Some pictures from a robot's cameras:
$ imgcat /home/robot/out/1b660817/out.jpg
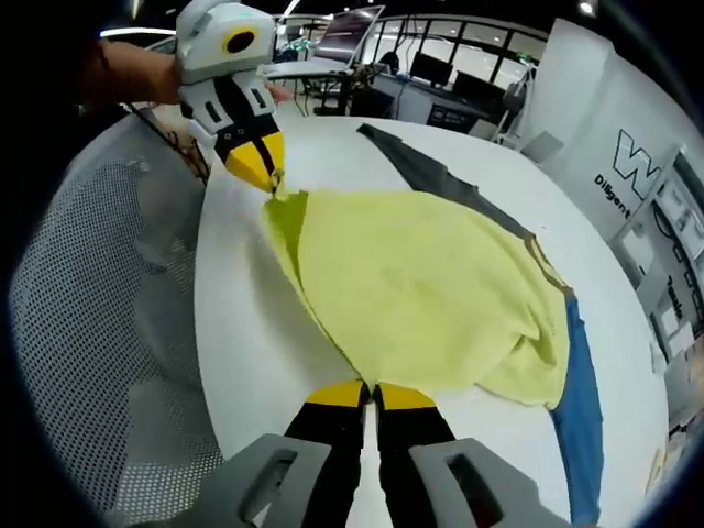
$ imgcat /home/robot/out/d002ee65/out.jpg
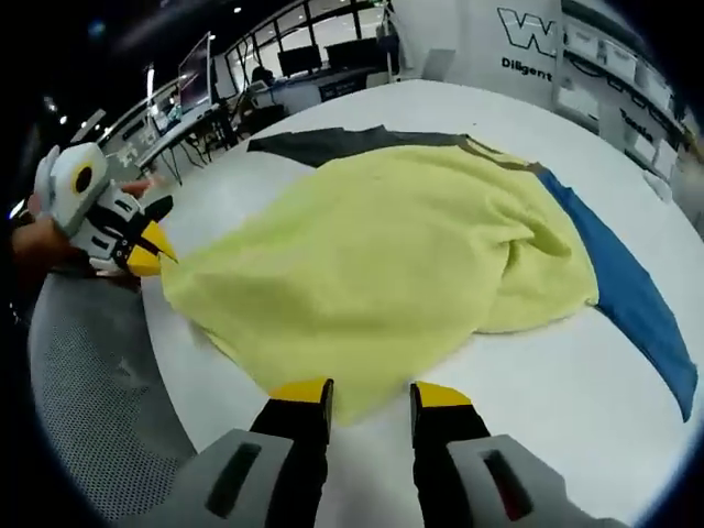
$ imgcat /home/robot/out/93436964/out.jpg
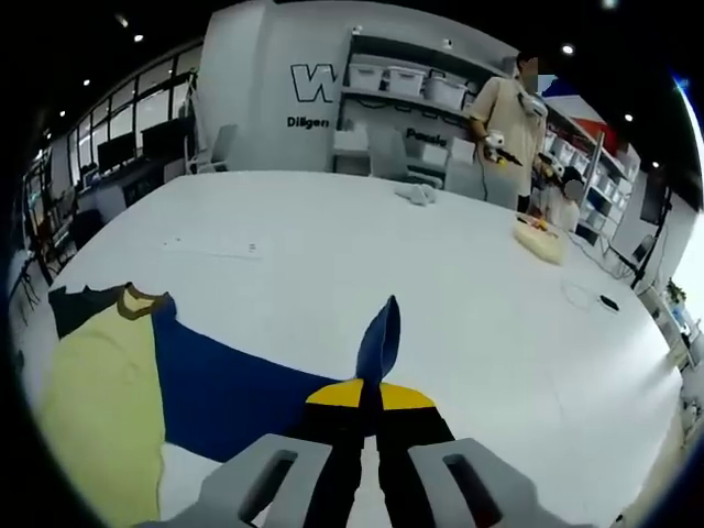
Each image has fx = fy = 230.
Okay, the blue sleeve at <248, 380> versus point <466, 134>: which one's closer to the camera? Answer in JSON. {"estimate": "blue sleeve at <248, 380>"}
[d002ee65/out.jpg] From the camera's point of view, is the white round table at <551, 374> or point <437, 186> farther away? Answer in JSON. {"estimate": "point <437, 186>"}
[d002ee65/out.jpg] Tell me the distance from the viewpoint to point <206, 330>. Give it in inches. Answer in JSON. {"estimate_in": 6.1}
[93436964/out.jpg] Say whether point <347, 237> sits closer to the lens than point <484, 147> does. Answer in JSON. {"estimate": true}
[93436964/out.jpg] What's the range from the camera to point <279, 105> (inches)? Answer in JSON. {"estimate_in": 72.8}
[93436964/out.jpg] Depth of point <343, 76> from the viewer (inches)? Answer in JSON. {"estimate_in": 51.6}
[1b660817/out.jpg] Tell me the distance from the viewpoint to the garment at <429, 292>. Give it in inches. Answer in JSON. {"estimate_in": 8.4}
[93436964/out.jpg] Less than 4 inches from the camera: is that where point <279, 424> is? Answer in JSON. {"estimate": false}
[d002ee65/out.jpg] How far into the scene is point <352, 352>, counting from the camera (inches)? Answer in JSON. {"estimate_in": 5.4}
